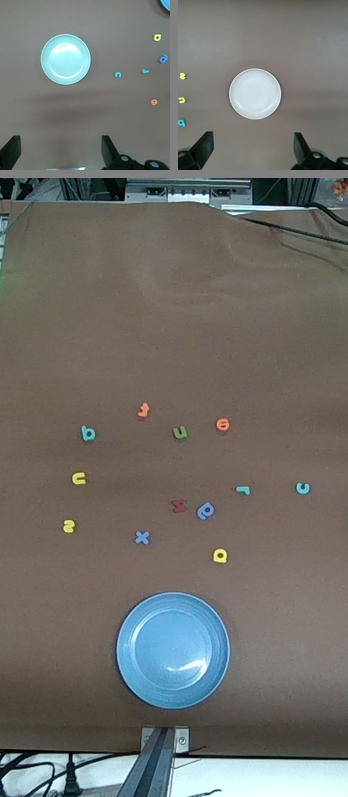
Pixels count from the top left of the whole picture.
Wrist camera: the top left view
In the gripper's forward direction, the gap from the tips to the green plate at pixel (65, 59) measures 0.411 meters.
